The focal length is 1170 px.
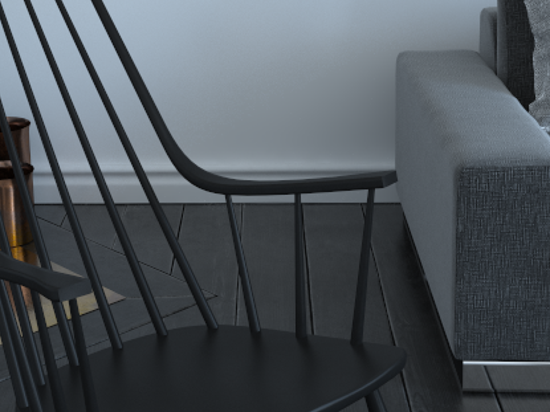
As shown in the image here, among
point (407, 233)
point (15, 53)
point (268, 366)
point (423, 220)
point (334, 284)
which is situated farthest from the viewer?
point (407, 233)

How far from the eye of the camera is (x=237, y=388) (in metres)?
1.69

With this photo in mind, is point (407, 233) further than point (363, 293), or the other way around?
point (407, 233)

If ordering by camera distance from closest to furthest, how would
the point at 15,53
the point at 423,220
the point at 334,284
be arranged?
1. the point at 15,53
2. the point at 423,220
3. the point at 334,284

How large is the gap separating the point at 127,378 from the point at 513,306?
91cm

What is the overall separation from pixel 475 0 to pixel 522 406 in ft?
4.36

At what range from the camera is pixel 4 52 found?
3378mm

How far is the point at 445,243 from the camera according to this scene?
2451 mm

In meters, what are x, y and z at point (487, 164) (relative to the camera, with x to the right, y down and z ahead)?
(0.40, -0.08, 2.30)

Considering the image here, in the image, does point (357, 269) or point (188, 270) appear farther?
point (357, 269)

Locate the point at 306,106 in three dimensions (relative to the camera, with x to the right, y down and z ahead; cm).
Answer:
(9, -29, 344)

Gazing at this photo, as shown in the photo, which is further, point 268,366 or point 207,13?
point 207,13

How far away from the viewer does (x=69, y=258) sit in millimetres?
3113

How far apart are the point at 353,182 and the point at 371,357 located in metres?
0.25

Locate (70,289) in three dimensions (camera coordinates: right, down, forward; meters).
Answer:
(-0.24, 0.10, 1.36)

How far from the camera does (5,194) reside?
10.3 feet

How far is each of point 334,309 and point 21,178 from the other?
1153mm

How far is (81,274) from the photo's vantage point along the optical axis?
3.01m

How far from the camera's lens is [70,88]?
342 centimetres

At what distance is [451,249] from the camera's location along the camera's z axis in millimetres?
2385

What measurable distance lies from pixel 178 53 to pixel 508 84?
950mm

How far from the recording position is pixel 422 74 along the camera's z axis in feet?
9.74

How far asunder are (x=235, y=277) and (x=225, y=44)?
75cm
